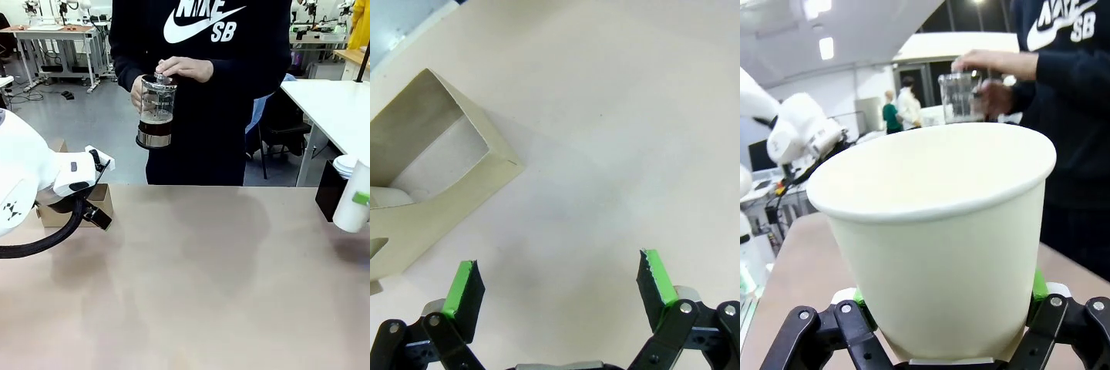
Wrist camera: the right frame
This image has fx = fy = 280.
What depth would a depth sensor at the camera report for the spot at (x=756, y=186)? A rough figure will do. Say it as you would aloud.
Two hundred fifty-four centimetres
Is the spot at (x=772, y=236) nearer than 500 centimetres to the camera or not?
Yes
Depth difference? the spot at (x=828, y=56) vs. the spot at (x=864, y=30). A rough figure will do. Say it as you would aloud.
One hundred one centimetres
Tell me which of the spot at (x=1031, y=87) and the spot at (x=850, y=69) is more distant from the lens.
The spot at (x=850, y=69)
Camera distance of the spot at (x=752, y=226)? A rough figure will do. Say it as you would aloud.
Two hundred twenty-two centimetres
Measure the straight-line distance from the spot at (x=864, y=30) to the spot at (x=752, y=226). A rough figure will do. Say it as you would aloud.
Three hundred thirty centimetres
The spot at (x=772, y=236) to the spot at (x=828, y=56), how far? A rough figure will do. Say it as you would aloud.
Three hundred ninety-seven centimetres
